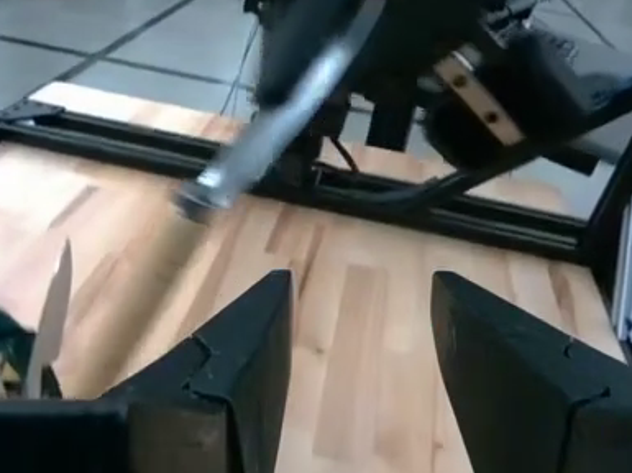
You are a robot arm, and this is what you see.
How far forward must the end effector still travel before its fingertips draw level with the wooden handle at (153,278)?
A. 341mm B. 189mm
A
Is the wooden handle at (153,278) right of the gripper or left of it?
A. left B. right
A
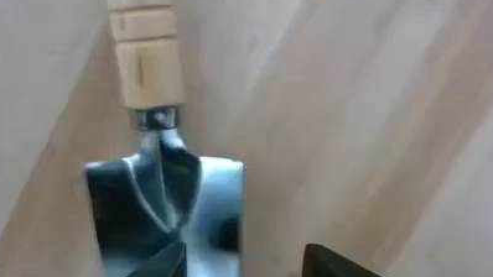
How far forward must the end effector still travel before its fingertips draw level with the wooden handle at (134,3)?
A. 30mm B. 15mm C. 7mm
A
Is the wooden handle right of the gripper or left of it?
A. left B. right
A
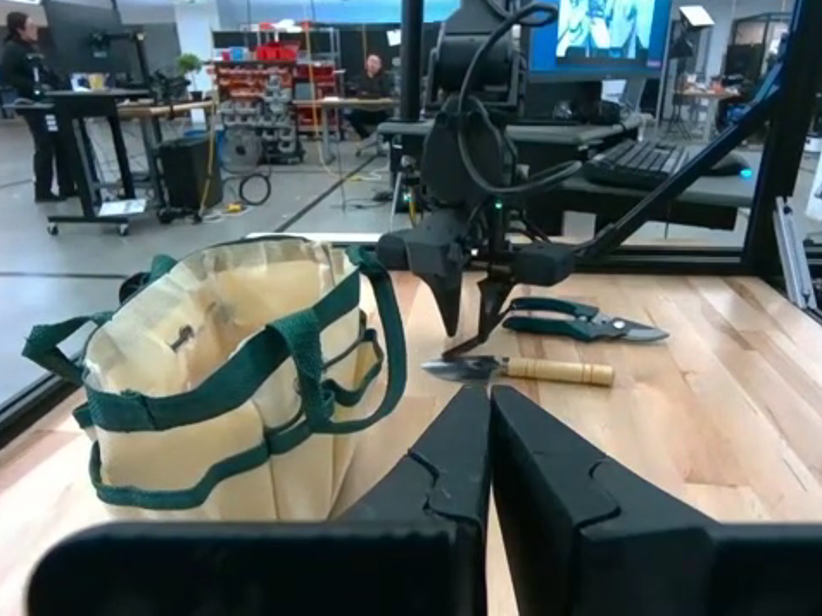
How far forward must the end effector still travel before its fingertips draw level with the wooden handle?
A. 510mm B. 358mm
B
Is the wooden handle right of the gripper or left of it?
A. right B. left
A
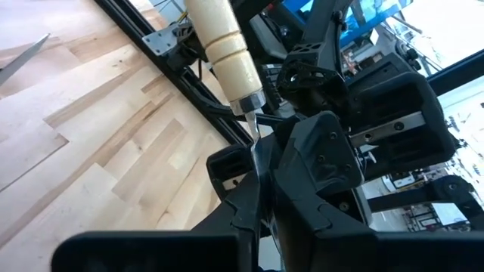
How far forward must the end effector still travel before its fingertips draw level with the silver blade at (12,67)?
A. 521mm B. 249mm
B
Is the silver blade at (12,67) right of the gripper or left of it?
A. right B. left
B
